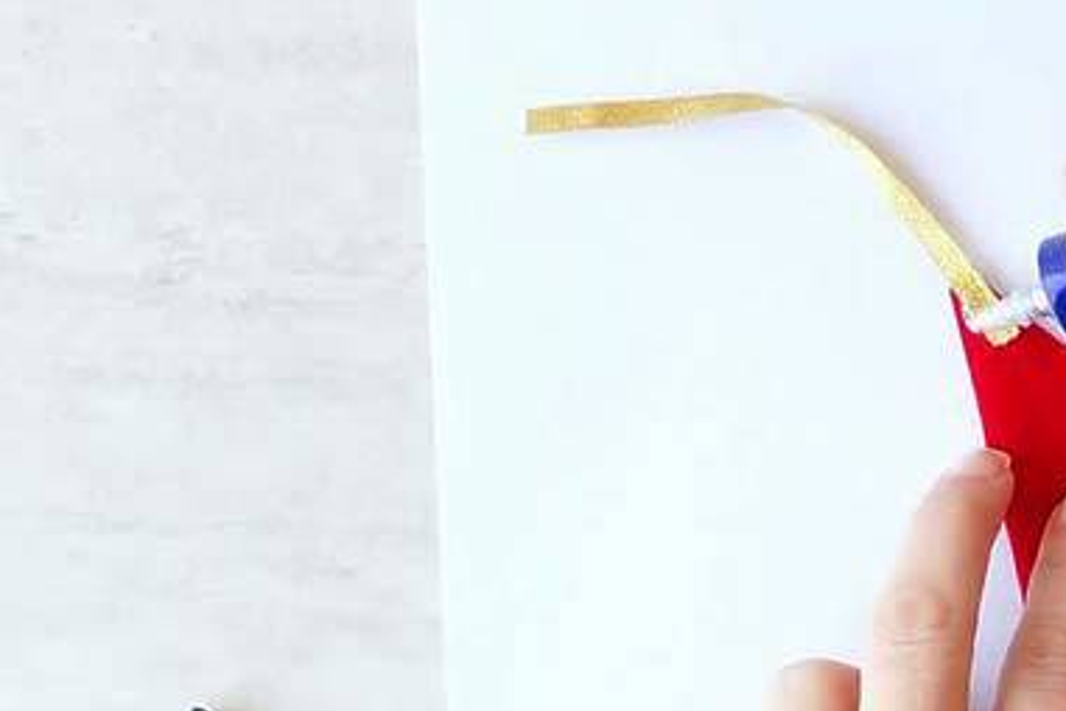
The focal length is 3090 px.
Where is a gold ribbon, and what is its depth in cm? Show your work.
Pixel: (840, 132)
Endpoints: (527, 110), (1014, 334)
Span in the image = sqrt((1014 - 527)^2 + (334 - 110)^2) = 536 px
True span ≈ 10.5 cm
Depth = focal length * true span / span in the image = 3090 * 10.5 / 536 = 60.5 cm
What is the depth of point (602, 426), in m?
0.613
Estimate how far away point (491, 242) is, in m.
0.613
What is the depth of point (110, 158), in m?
0.618
